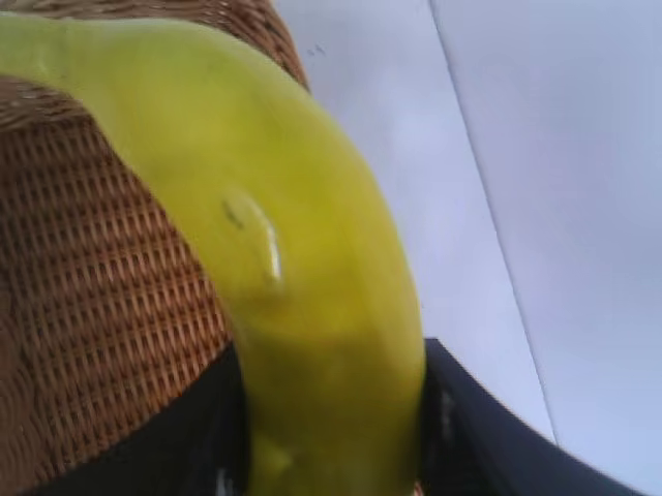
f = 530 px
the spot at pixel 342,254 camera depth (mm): 86
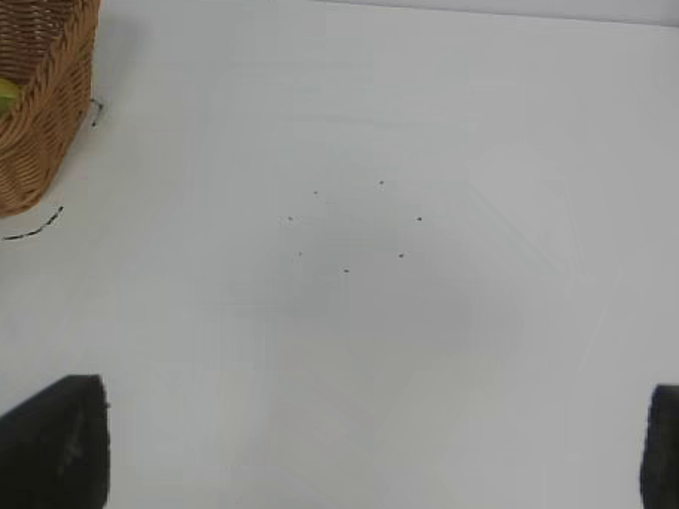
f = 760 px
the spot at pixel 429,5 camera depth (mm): 713
